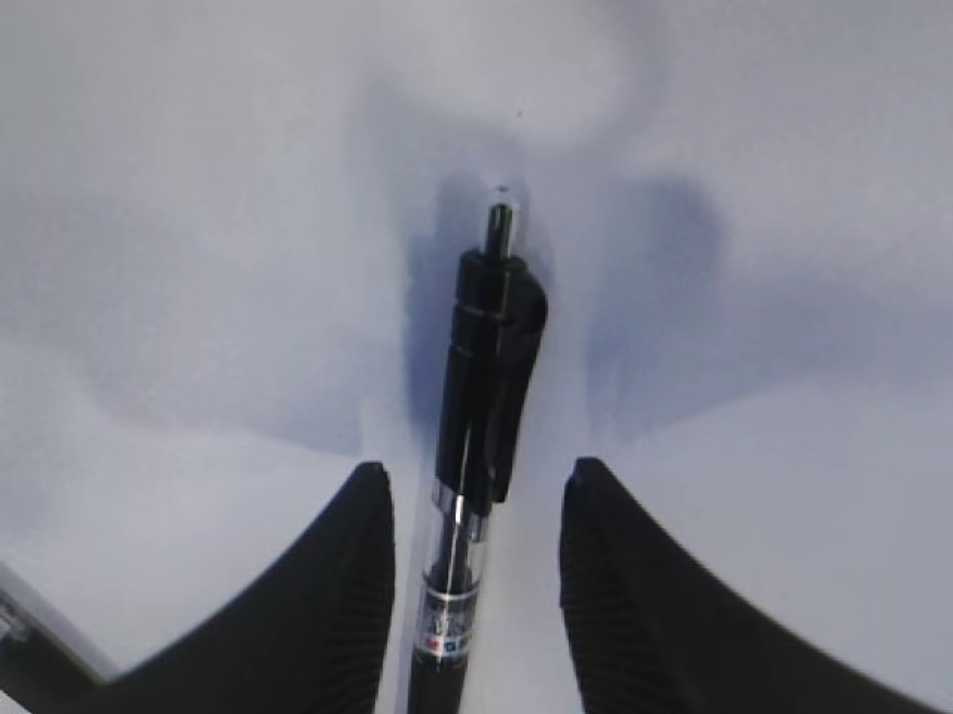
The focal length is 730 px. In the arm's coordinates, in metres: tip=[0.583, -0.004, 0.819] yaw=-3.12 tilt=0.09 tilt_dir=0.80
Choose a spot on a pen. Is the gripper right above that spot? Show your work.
Pen: pixel (474, 493)
Where the gripper would land: (474, 445)
Error right in the picture ≈ 0.001 m
Error up in the picture ≈ -0.010 m
Picture right, in the arm's axes = (cos(yaw), sin(yaw)) = (cos(-3.12), sin(-3.12)) = (-1.000, -0.022)
Picture up, in the arm's axes = (-sin(yaw), cos(yaw)) = (0.022, -1.000)
Move = error right × picture right + error up × picture up = 0.001 × (-1.000, -0.022) + (-0.010) × (0.022, -1.000) = (-0.001, 0.010) m
Target = tip + move = (0.583, -0.004) + (-0.001, 0.010) = (0.582, 0.006) m
Length of the move = √((-0.001)² + 0.010²) = 0.010 m
Lined up (within 0.02 m)? 0.010 < 0.02, so yes
